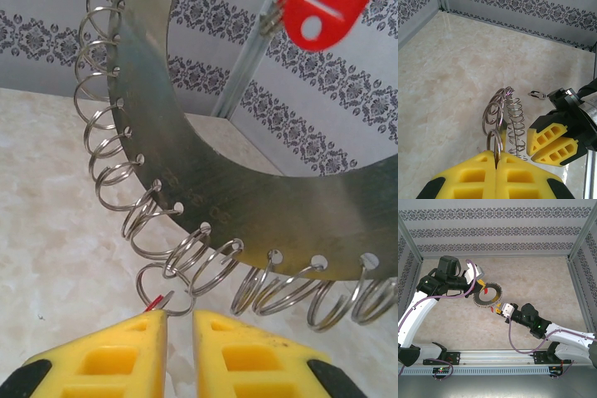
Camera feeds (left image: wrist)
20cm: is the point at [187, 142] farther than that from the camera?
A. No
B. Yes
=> A
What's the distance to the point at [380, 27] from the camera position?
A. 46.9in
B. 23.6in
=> B
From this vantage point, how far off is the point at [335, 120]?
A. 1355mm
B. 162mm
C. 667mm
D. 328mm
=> C
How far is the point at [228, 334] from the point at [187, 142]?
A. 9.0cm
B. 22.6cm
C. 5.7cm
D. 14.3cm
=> C
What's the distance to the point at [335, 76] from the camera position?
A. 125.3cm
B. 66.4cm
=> B
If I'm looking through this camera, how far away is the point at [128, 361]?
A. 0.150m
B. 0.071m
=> B
